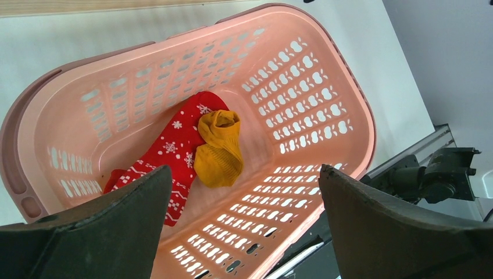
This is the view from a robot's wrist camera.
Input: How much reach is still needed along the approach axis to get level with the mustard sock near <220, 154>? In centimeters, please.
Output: about 12.4 cm
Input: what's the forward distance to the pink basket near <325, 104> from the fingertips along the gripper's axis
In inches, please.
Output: about 5.9 in
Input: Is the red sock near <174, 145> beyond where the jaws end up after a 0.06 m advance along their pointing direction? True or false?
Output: true
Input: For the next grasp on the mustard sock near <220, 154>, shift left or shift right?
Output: left
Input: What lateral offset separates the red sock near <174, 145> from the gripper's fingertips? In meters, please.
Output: left: 0.089 m
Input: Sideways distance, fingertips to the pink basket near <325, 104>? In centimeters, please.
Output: right: 9.9 cm
